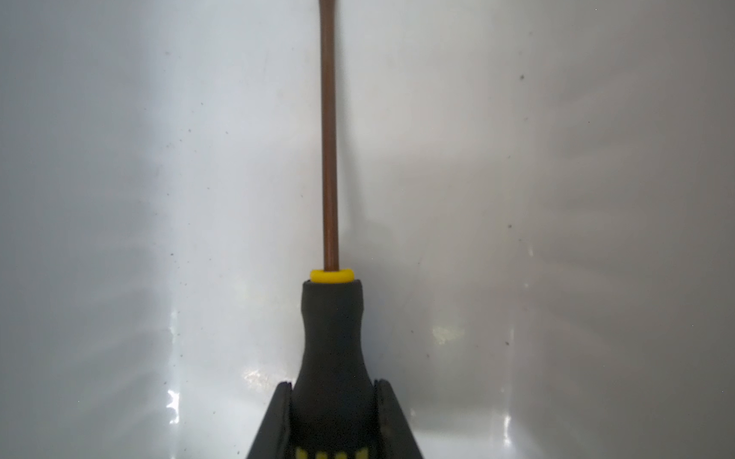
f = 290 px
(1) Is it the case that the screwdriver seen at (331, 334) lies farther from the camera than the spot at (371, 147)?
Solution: no
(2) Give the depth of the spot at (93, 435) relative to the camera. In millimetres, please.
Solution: 84 mm
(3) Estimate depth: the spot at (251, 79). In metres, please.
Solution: 0.102 m
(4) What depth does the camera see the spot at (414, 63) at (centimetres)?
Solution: 10.2 cm
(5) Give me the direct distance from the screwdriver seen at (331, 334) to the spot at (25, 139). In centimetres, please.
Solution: 9.2 cm
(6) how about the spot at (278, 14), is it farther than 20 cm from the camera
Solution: no
